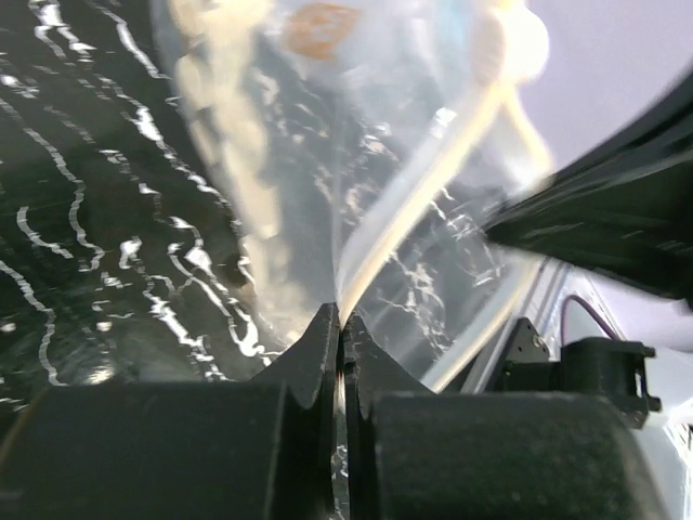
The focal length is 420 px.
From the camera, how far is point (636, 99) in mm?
512

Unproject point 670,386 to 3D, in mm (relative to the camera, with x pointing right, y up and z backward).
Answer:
(279, -106, -361)

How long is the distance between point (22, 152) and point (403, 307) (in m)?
0.335

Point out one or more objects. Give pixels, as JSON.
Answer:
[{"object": "pale zipper strip", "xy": [417, 211]}]

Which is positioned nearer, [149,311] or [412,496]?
[412,496]

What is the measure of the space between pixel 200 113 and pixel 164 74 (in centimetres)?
4.0

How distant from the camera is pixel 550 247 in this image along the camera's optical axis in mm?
186

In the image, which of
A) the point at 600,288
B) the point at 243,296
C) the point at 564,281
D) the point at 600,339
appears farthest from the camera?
the point at 600,288

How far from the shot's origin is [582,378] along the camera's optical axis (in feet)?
1.309

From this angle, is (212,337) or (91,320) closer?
(91,320)

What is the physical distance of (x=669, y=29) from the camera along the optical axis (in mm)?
461

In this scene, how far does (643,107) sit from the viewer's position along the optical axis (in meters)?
0.513

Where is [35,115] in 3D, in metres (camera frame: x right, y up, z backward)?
(-0.208, 0.099, -0.278)

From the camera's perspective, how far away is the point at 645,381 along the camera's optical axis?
37.2 cm

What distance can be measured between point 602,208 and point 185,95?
320 millimetres

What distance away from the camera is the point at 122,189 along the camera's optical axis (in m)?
0.300

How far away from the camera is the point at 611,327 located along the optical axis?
0.705m

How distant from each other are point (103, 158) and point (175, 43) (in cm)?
12.9
